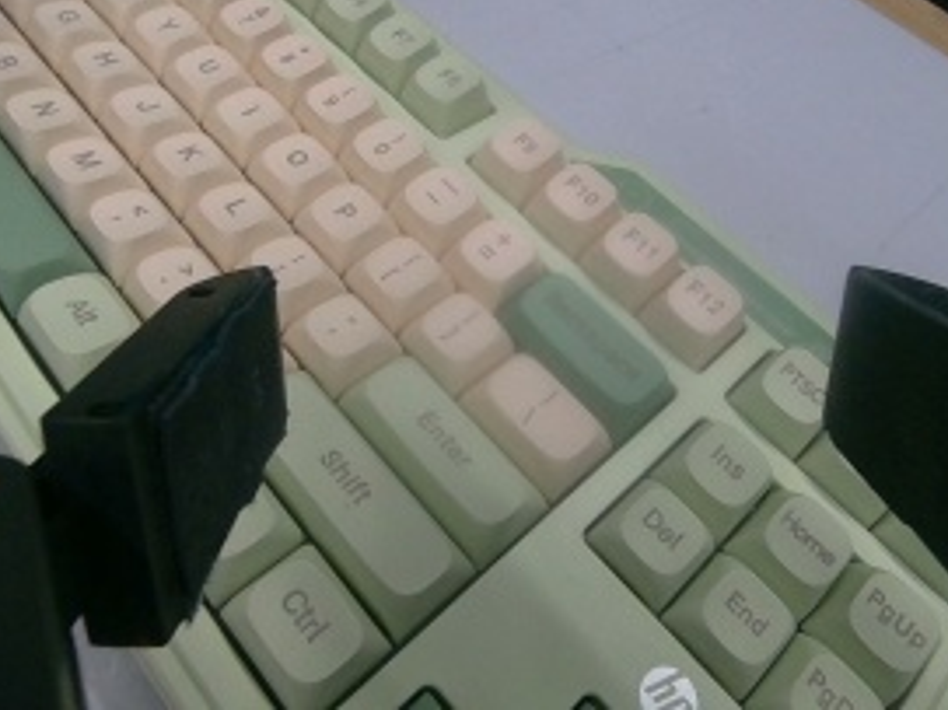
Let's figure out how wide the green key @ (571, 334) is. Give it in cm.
1.7 centimeters.
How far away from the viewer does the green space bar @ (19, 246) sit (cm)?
14.8 centimeters.
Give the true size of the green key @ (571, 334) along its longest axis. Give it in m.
0.036 meters.
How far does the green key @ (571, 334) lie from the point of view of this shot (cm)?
15.7 centimeters.
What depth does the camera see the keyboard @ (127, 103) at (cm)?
17.5 centimeters.
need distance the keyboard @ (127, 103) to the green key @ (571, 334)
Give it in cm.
11.5 centimeters.
